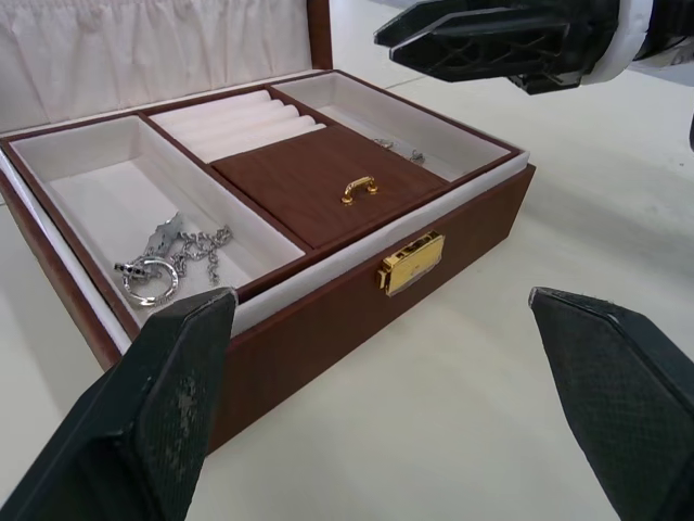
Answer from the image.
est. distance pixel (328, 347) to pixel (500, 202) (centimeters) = 12.7
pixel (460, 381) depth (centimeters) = 19.2
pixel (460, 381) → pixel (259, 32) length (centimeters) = 26.4
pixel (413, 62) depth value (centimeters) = 19.6
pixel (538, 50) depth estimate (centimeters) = 18.6
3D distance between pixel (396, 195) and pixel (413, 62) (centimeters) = 6.3
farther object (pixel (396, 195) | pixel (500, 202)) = pixel (500, 202)
